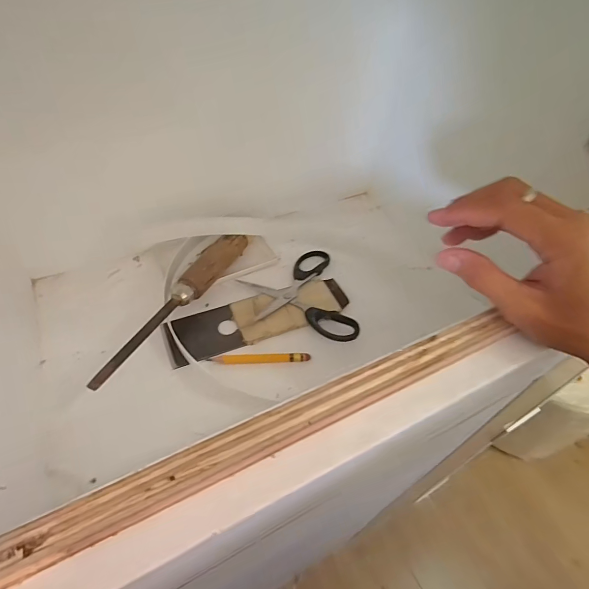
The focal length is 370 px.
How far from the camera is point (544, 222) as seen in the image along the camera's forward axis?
21.9cm

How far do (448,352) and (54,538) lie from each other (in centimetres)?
22.7

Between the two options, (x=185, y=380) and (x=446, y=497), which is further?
(x=446, y=497)

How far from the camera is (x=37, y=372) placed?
0.999 ft

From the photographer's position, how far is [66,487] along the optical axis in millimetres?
252

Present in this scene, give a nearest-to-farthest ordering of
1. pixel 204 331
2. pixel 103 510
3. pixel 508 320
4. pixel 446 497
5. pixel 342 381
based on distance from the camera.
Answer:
pixel 103 510, pixel 342 381, pixel 508 320, pixel 204 331, pixel 446 497

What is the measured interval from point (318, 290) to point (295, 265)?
4.3 cm

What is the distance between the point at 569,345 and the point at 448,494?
1352mm

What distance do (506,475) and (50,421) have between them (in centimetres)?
163.9

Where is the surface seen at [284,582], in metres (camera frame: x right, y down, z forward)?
(-0.032, 0.947, 1.222)

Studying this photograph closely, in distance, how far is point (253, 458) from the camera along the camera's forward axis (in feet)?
0.62

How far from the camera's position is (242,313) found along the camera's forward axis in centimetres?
36.1

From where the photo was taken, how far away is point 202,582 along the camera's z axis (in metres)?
1.19

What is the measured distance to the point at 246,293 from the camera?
377 millimetres

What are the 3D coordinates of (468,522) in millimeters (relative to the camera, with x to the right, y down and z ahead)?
(621, 815, 1328)

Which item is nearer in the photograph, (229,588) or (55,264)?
(55,264)

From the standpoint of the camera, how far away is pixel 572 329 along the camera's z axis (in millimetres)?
230

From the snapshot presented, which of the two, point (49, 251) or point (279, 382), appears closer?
point (279, 382)

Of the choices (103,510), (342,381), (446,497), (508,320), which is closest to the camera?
(103,510)

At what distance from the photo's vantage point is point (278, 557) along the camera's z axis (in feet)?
4.11

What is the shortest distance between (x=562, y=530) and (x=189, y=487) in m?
1.71

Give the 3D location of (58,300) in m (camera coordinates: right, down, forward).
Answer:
(-0.229, 0.005, 0.360)

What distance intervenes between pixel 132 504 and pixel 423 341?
185 mm
